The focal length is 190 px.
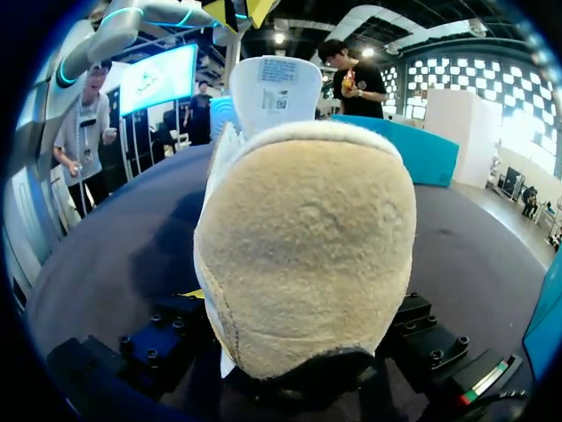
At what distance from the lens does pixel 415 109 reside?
412.6cm

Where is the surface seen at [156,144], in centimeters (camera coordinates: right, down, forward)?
(-220.6, -117.3, 262.8)

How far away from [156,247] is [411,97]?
22.862ft

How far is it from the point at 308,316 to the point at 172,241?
192 millimetres

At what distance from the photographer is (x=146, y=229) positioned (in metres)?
0.204

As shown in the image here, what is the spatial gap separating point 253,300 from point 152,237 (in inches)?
8.17

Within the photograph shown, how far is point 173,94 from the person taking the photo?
1.433m

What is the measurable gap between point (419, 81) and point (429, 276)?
6.825m

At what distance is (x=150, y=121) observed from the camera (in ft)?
8.392

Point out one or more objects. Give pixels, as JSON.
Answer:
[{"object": "raised tongue", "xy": [275, 92]}]

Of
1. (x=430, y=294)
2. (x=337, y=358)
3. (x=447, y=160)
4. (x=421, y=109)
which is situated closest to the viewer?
(x=337, y=358)

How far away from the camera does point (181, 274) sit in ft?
0.477

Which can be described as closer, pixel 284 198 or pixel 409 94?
pixel 284 198

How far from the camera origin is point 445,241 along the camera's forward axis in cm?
17.9

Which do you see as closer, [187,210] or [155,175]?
[187,210]

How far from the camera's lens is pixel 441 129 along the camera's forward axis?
3418 millimetres

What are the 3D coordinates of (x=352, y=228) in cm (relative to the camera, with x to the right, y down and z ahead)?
(1.9, 0.5, 4.6)

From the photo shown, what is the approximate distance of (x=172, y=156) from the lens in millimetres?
649
